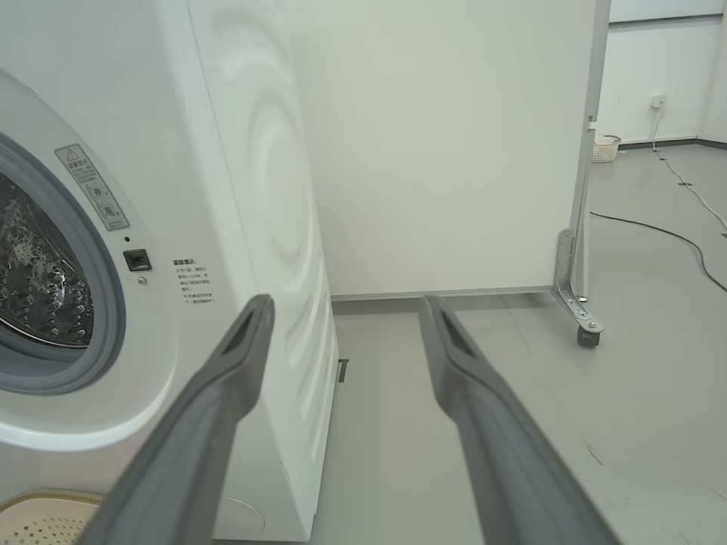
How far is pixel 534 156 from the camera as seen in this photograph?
0.84m

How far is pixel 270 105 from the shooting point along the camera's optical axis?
1.518 ft

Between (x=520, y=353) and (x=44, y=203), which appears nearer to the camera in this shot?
(x=44, y=203)

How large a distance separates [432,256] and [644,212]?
1.24 metres

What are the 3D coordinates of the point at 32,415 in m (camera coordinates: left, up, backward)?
(0.414, -0.178, -0.408)

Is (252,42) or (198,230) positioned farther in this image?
(252,42)

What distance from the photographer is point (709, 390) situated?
0.73 metres

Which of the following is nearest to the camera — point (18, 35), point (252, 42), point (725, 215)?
point (18, 35)

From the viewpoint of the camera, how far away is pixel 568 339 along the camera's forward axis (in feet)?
2.97

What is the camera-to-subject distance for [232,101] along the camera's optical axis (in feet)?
1.12

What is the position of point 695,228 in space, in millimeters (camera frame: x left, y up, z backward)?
(-1208, 158, -1441)

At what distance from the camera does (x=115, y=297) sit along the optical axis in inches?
13.31

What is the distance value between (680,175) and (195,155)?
257.2cm

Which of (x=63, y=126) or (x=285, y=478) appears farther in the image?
(x=285, y=478)

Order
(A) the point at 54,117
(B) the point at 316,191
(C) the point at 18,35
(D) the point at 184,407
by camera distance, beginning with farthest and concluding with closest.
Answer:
(B) the point at 316,191 > (A) the point at 54,117 > (C) the point at 18,35 > (D) the point at 184,407

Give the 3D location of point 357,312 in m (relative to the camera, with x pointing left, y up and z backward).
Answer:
(0.024, -0.112, -1.082)

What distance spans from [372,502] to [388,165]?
658 mm

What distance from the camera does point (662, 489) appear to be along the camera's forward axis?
55.3 centimetres

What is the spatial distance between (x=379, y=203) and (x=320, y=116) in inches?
8.83

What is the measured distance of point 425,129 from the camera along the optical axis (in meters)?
0.81

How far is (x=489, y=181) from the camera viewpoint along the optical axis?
86.2 cm

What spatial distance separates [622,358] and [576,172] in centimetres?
41.3

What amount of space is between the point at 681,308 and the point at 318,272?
3.075 feet
